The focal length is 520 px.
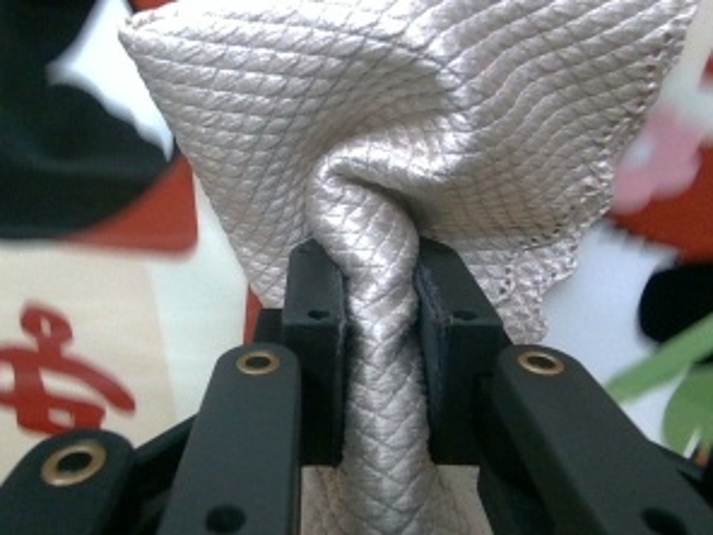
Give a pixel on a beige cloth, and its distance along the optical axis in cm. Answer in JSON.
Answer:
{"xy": [410, 126], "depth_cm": 8.7}

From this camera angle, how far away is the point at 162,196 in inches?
4.63

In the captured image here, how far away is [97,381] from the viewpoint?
148 millimetres

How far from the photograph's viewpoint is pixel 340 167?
0.292 ft

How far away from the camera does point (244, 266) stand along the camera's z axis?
0.103 m

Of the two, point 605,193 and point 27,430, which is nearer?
point 605,193

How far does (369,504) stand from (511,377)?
31 millimetres

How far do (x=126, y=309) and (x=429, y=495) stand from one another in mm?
92

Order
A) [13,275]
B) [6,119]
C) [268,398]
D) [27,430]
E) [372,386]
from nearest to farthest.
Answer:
1. [268,398]
2. [372,386]
3. [6,119]
4. [13,275]
5. [27,430]

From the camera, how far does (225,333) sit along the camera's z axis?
0.440 feet

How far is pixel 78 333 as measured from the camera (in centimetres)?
14.0

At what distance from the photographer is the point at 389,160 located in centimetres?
8.8

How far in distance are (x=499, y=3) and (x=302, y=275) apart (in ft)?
0.168

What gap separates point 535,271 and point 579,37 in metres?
0.042

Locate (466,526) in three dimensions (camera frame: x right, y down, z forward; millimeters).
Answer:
(19, 44, 91)

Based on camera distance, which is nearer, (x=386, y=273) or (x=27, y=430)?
(x=386, y=273)

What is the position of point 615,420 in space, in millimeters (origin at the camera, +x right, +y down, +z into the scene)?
(30, 18, 63)

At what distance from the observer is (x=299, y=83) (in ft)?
0.264
